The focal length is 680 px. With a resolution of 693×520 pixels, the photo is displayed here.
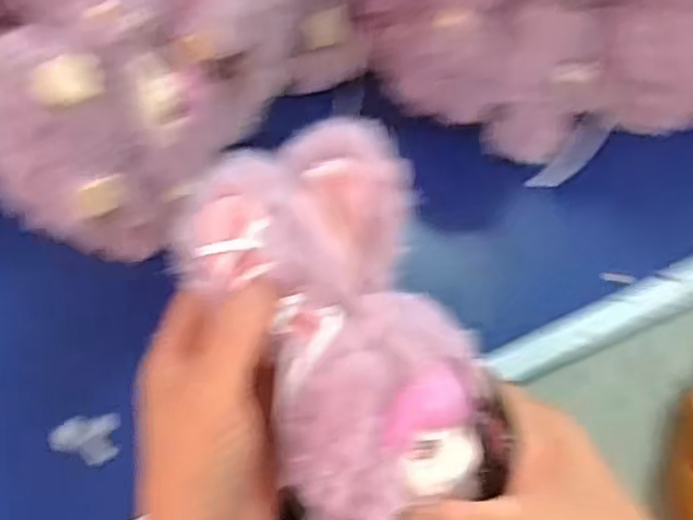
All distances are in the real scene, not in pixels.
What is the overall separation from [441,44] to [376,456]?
0.318m

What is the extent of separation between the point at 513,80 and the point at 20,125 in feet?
1.009

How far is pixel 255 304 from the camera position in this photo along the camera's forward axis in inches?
10.90

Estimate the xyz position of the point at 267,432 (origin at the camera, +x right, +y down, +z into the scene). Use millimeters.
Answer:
(-34, 74, 279)

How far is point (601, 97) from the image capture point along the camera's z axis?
1.649 feet

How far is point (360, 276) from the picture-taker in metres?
0.314

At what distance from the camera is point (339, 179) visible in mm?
309

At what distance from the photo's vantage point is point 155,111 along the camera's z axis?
0.383 meters

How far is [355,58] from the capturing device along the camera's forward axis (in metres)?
0.520

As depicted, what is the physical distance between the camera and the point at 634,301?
1.461 feet

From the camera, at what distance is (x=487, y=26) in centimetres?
47.1

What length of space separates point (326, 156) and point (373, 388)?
10.7 centimetres

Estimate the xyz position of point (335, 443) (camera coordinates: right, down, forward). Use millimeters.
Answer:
(-5, 72, 258)

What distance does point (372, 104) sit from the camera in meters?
0.523

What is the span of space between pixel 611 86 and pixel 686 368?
0.631m

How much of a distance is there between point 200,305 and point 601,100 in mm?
339

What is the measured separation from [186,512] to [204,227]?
11.7 cm

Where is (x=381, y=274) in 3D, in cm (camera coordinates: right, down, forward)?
(1.4, 0.9, 32.3)
